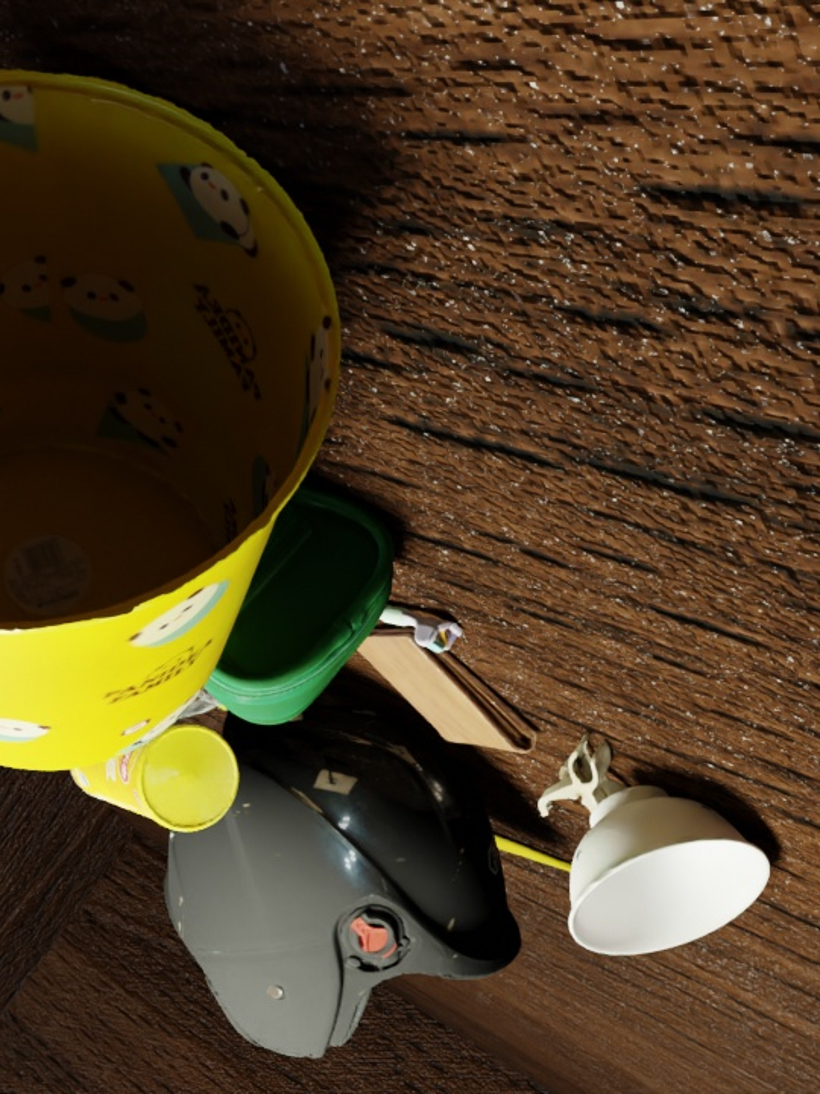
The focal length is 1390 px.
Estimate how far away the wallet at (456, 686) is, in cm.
91.8
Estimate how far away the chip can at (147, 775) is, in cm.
102.9
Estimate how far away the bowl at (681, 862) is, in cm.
82.0
